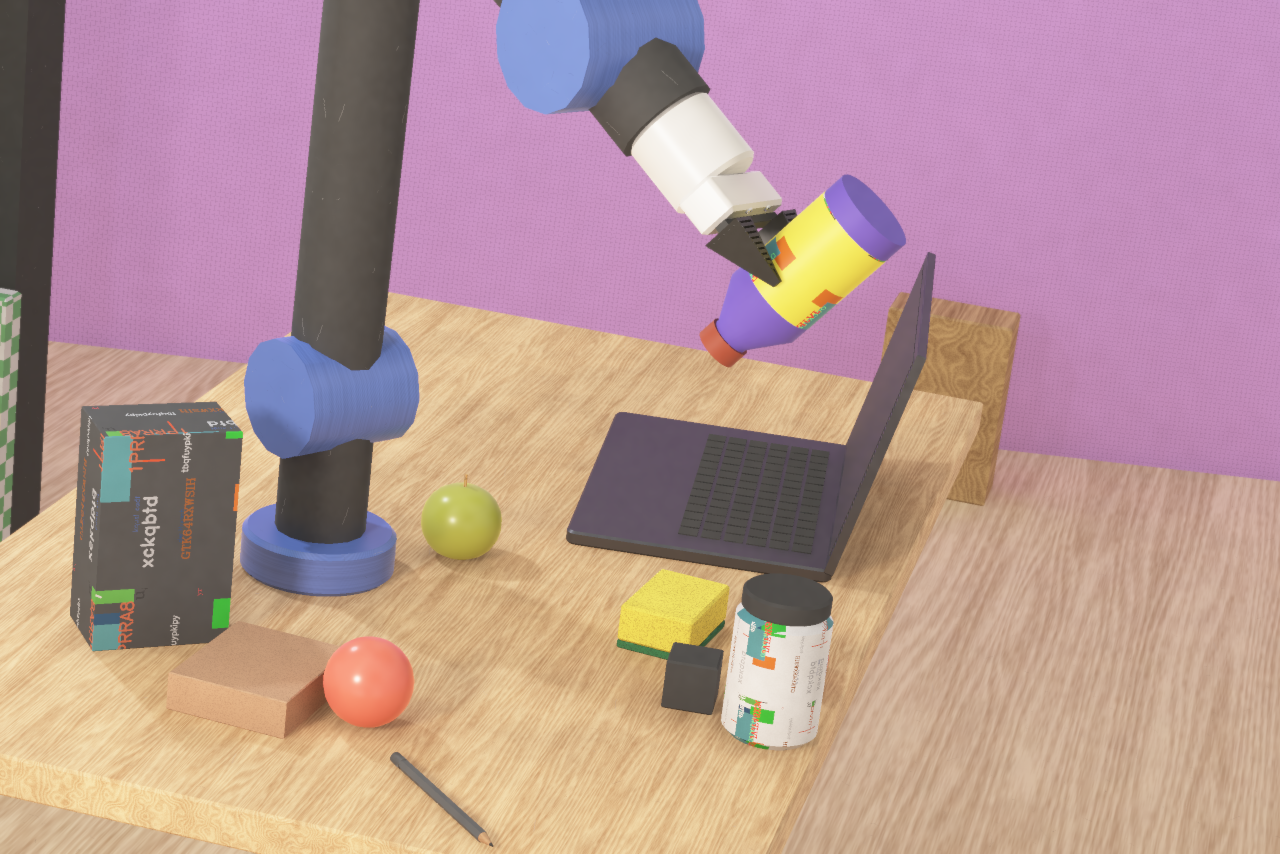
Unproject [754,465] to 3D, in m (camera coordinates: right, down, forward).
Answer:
(0.102, 0.034, 2.562)

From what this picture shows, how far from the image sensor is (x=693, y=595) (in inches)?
86.50

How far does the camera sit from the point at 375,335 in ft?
7.125

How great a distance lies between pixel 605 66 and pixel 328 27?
1.174 ft

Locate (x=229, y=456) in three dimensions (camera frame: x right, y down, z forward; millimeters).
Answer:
(-292, 21, 2051)

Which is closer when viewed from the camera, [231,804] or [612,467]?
[231,804]

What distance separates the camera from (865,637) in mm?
2250

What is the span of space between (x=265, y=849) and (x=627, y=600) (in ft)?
1.364

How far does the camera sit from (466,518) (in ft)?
7.453

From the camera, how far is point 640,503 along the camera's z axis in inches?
96.06

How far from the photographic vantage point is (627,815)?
1913mm

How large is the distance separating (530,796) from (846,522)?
1.644 ft

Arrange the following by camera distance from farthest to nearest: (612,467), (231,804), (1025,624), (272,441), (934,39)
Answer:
(934,39) → (1025,624) → (612,467) → (272,441) → (231,804)

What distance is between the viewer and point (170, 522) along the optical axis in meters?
2.049

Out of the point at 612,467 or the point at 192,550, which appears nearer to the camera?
the point at 192,550

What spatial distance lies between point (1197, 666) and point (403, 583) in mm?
2534

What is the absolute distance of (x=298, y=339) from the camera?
216.8 cm
